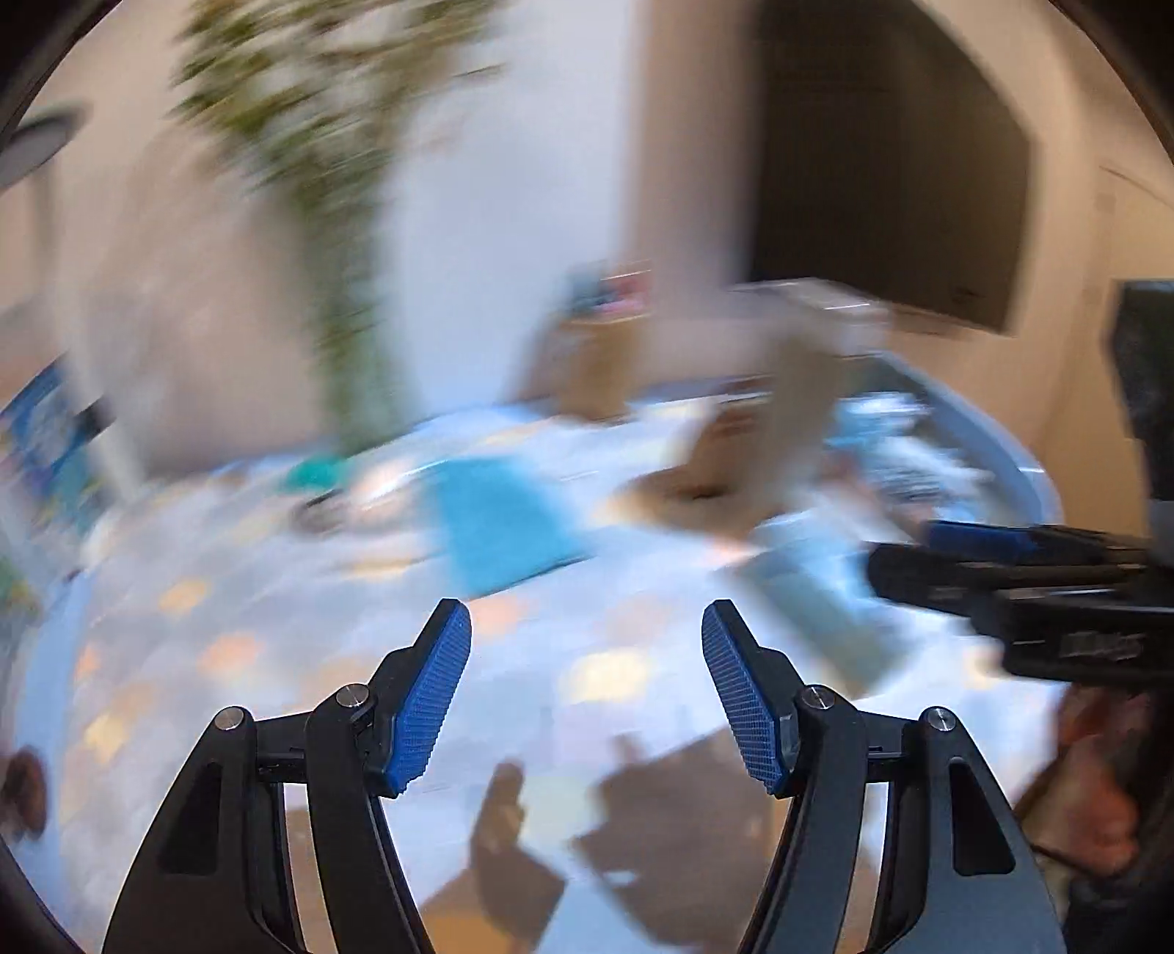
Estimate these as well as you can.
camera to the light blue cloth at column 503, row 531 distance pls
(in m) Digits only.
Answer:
0.334
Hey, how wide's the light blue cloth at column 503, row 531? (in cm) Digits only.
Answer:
8.7
